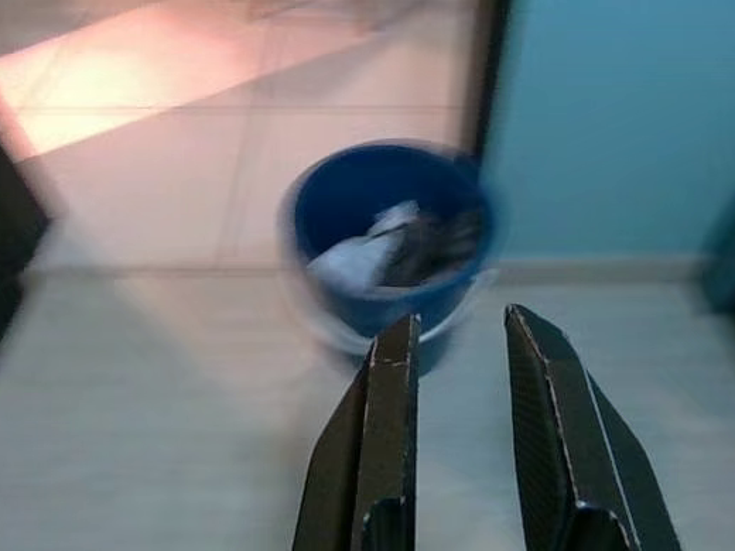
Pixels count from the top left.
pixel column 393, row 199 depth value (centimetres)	90.1
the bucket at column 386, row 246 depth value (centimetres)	85.8
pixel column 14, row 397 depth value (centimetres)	90.3
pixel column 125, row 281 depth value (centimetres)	103.0
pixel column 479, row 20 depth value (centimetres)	71.3
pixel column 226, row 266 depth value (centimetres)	105.0
